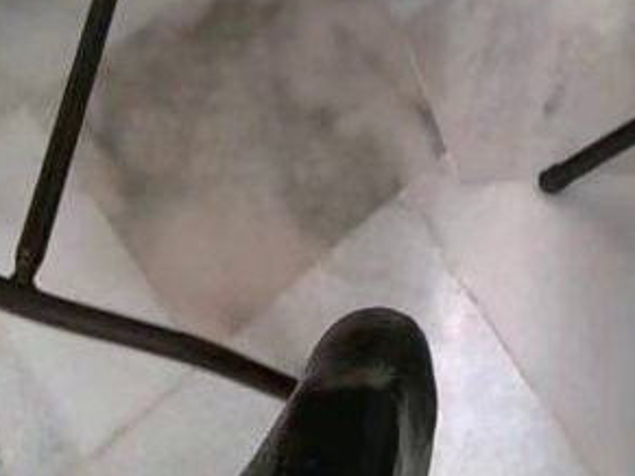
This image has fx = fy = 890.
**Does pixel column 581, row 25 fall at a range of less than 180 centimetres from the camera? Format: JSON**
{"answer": true}

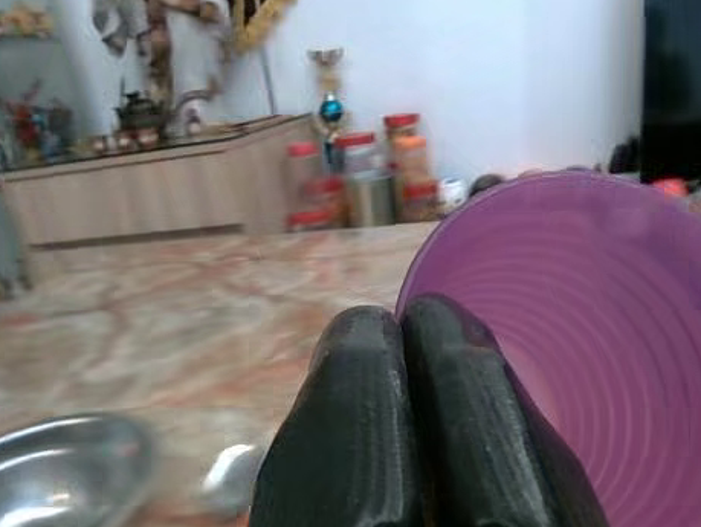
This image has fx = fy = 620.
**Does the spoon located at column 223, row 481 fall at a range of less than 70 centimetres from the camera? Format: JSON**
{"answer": true}

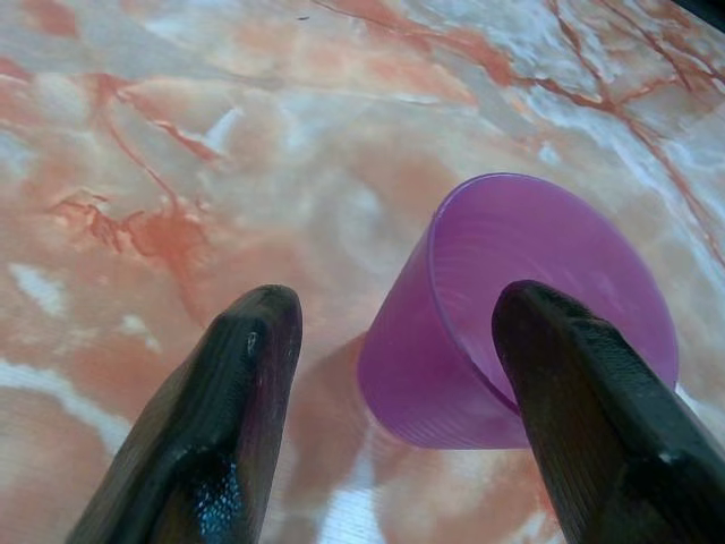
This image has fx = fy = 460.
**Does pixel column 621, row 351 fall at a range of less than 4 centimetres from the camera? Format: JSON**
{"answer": false}

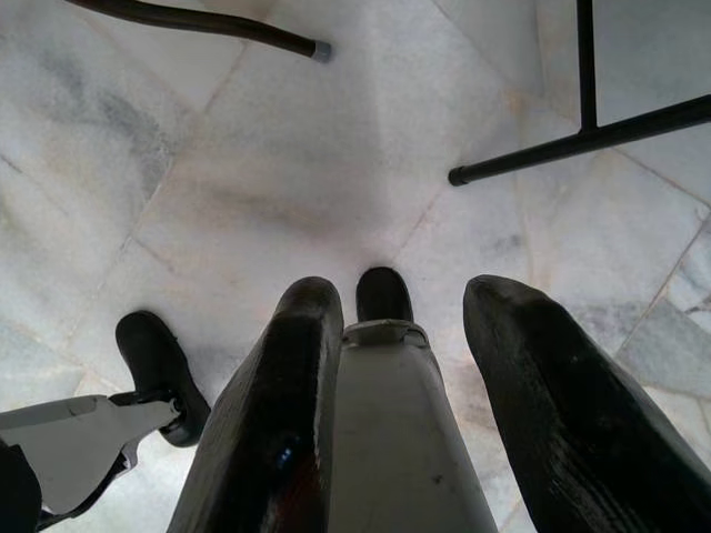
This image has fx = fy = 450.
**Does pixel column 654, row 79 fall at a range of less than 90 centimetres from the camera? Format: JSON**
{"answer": true}

